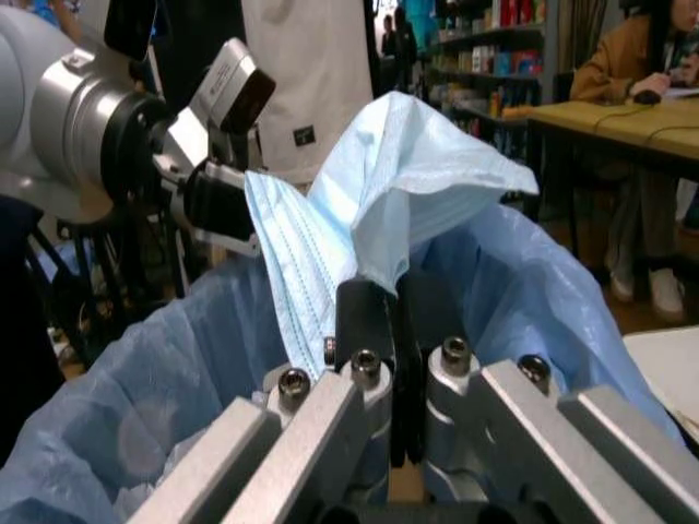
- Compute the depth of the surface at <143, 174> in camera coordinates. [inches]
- 11.0 inches
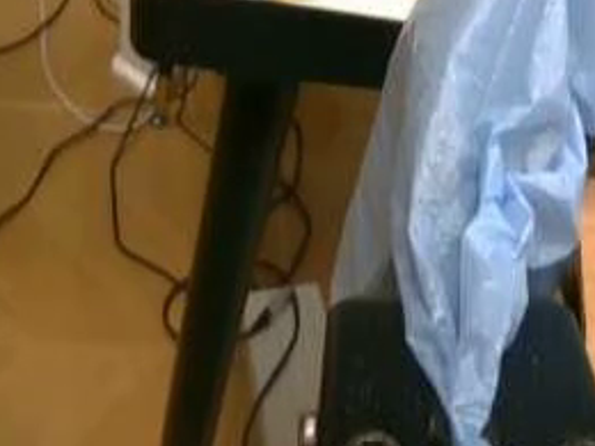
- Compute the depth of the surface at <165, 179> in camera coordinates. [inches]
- 51.1 inches
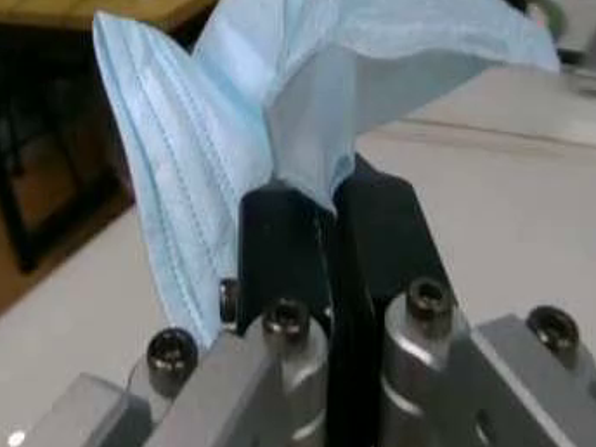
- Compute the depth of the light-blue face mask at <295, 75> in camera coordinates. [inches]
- 4.8 inches
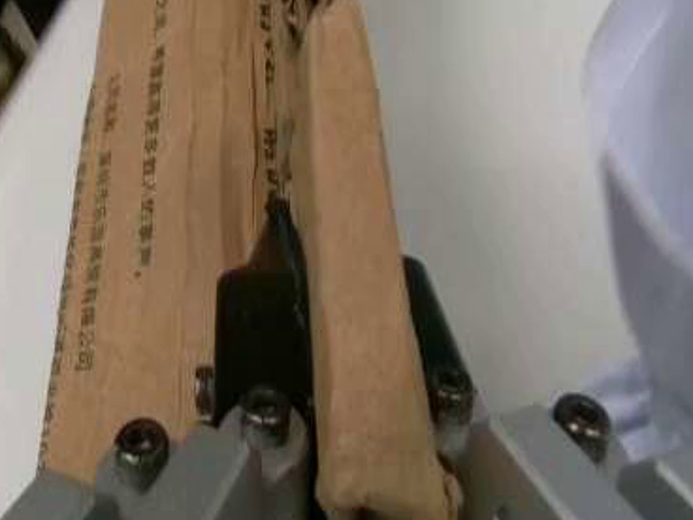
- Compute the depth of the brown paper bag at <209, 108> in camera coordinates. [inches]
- 5.7 inches
